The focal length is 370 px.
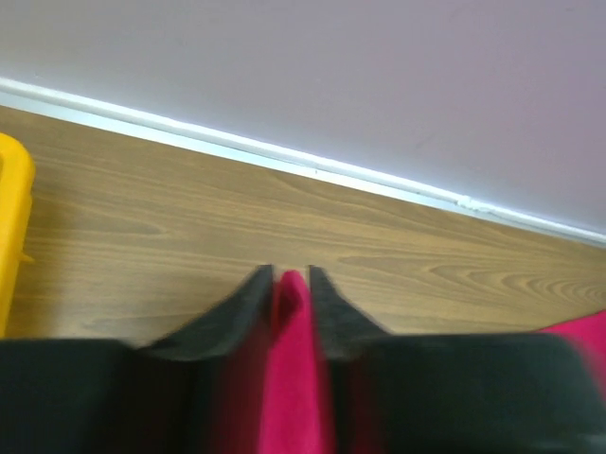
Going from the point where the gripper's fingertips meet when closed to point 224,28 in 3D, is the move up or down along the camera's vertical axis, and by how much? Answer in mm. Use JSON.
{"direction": "up", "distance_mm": 131}

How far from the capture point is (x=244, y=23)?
203 mm

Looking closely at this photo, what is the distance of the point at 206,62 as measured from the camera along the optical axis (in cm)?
23.7

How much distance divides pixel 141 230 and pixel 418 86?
0.719 ft

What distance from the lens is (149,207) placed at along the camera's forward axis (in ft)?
0.917

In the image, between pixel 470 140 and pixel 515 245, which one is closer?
pixel 470 140

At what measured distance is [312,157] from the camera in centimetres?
33.9

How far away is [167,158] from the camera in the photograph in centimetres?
29.3

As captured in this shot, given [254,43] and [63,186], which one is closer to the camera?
[254,43]

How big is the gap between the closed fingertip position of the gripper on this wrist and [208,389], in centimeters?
10.1

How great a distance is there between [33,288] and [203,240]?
114 millimetres

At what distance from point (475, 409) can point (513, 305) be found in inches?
16.28

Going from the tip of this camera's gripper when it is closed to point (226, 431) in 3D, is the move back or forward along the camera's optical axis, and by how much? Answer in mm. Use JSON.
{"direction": "back", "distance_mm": 83}

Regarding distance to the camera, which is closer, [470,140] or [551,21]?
[551,21]

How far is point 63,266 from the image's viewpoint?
0.251m

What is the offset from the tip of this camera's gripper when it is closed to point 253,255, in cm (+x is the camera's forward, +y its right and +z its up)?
(15.0, -3.6, -0.3)

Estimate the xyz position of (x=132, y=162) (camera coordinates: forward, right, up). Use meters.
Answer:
(0.283, -0.133, 0.054)

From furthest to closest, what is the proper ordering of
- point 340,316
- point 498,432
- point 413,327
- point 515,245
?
point 515,245
point 413,327
point 340,316
point 498,432

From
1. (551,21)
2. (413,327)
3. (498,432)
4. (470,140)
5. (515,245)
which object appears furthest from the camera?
(515,245)

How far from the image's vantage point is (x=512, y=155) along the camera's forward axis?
31.1 cm

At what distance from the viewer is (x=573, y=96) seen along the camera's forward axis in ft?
0.772

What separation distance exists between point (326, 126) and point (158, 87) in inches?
5.02

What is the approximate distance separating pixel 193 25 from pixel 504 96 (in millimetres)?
199

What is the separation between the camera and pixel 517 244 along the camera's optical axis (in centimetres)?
40.7

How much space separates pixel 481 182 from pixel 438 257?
86 mm

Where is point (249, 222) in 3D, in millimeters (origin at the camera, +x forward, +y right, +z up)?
(305, -46, 8)

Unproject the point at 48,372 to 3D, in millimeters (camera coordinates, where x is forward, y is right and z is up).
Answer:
(32, -22, -12)
